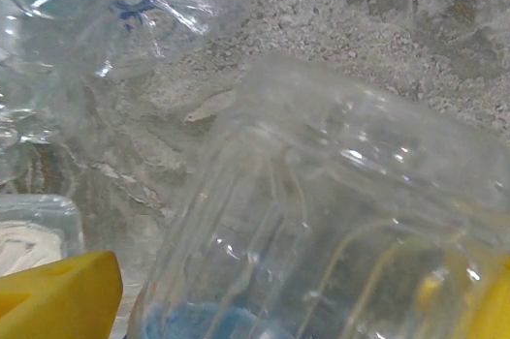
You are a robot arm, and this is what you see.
the bottle @ (345, 217) distance to camera: 11.0 cm
sideways offset of the bottle @ (345, 217) from fingertips: 1.8 cm right
